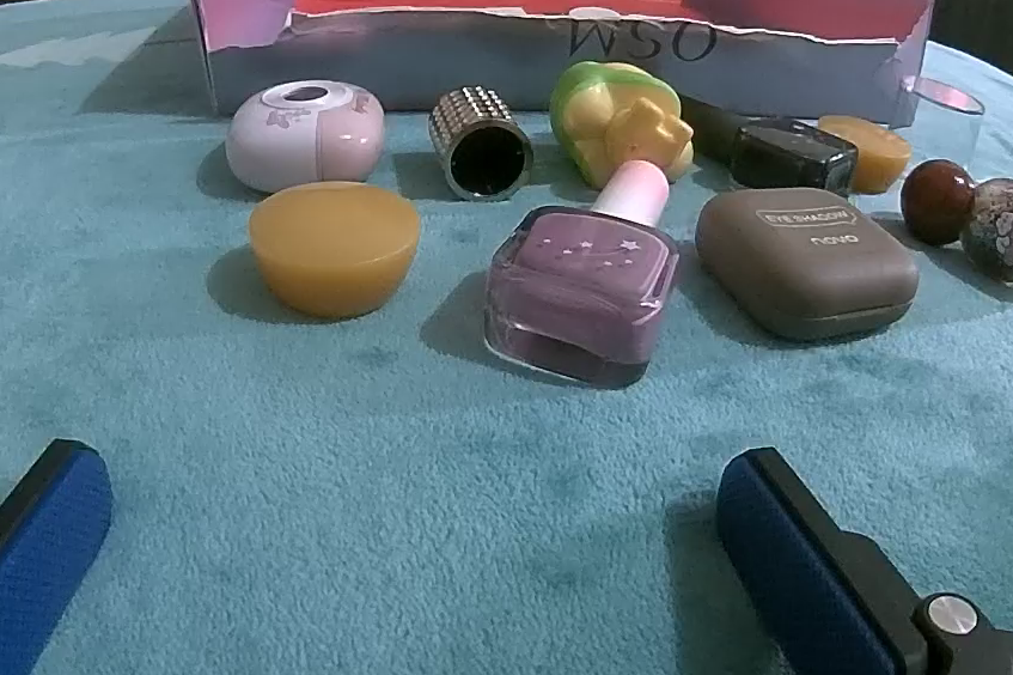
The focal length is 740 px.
If the pink nail polish bottle at 579,286 and the gold studded cylinder at 486,157 were towed in a line straight toward the camera, would the gold studded cylinder at 486,157 be in front?
No
Stretching a string straight from the camera to each, which of the gold studded cylinder at 486,157 or the pink nail polish bottle at 579,286 needs less string?
The pink nail polish bottle
